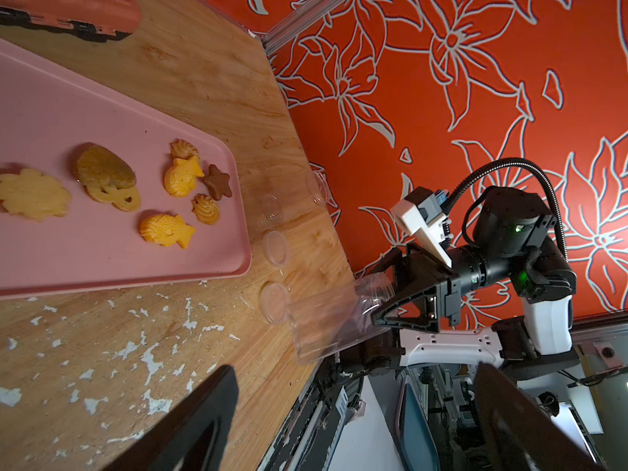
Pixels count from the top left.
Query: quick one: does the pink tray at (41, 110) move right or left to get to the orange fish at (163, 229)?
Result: right
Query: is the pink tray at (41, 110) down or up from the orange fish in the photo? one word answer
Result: up
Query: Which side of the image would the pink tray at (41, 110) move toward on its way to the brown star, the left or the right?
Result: right
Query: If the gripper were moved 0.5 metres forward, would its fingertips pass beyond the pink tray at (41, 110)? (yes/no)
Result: yes
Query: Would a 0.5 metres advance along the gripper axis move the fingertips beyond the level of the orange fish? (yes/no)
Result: yes
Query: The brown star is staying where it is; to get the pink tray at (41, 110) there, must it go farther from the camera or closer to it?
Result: farther
